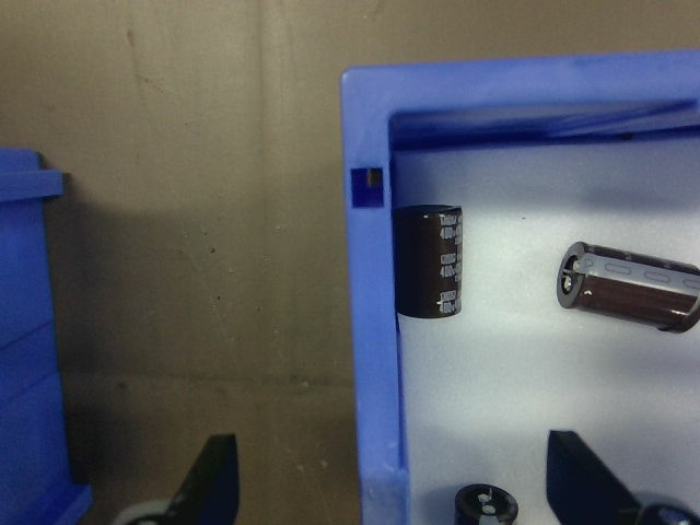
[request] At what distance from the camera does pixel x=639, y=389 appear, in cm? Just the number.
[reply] 24.9
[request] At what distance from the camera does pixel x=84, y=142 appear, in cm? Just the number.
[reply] 26.2
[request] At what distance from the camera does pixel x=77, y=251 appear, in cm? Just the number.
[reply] 27.5
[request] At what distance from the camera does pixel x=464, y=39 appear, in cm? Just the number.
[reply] 23.9
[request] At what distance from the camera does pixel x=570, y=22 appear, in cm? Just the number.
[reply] 23.4
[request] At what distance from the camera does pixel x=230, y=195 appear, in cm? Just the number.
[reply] 26.3
